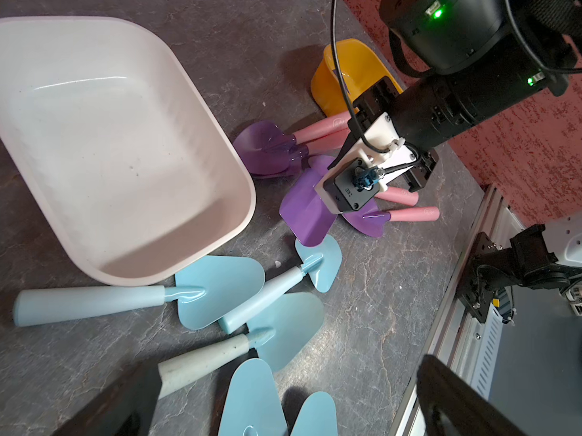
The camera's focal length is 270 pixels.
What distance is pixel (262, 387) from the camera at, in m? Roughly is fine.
0.26 m

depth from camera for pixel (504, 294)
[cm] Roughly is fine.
54 cm

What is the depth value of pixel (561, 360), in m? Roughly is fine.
0.58 m

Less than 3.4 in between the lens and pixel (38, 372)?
no

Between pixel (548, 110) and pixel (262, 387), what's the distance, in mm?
792 mm

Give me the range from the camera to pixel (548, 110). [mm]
607 mm

